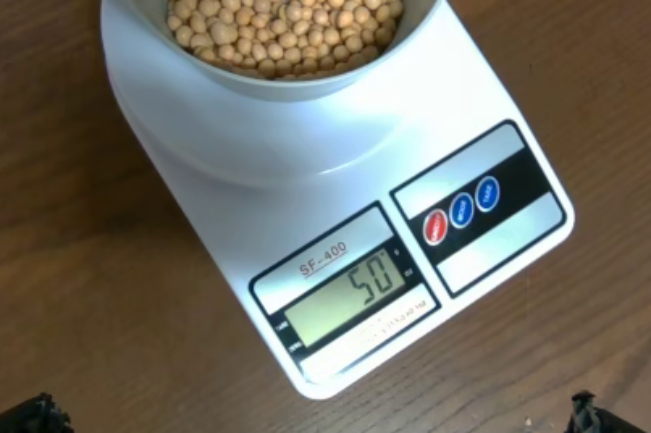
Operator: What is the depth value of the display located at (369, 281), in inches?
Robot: About 9 inches from the camera.
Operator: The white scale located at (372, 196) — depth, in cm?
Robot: Maybe 23 centimetres.
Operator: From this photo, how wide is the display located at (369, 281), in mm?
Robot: I'd estimate 17 millimetres.
